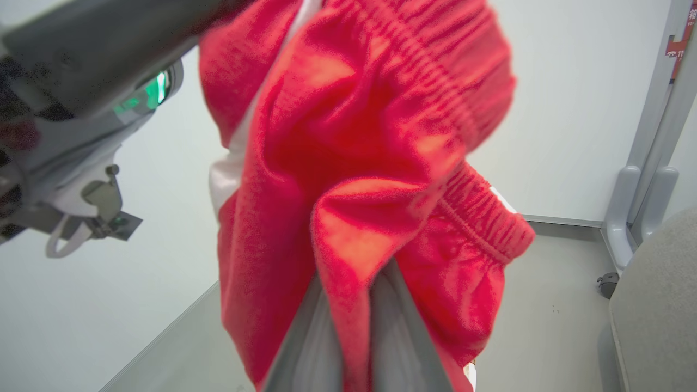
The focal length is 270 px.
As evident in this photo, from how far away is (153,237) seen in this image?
1.946 feet

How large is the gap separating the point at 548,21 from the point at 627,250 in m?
0.523

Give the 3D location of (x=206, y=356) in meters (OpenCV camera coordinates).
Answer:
(-0.343, 0.391, 0.633)

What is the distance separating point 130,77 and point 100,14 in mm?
16

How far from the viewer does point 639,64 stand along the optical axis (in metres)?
0.482

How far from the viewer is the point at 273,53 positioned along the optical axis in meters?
0.070

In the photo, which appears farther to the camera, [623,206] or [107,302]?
[623,206]

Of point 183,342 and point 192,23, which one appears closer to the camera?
point 192,23

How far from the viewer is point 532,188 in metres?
0.689

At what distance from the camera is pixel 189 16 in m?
0.072

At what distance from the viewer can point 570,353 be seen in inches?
18.96

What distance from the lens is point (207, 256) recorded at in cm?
71.4

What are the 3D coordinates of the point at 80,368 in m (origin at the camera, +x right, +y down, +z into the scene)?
(-0.545, 0.354, 0.506)

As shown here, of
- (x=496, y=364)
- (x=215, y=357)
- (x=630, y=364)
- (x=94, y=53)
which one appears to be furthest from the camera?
(x=215, y=357)

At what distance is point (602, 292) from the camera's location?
562 millimetres

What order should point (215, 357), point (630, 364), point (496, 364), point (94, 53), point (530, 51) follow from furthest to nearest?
point (215, 357) > point (530, 51) > point (496, 364) > point (630, 364) > point (94, 53)

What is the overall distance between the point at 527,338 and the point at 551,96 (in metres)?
0.517

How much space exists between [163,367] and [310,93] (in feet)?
2.681

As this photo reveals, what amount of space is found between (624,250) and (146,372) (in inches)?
44.50

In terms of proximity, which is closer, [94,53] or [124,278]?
[94,53]

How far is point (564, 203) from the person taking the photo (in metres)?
0.670

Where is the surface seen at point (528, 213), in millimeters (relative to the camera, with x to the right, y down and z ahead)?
(494, 49, 721)

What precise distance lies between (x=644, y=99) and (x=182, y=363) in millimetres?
1164
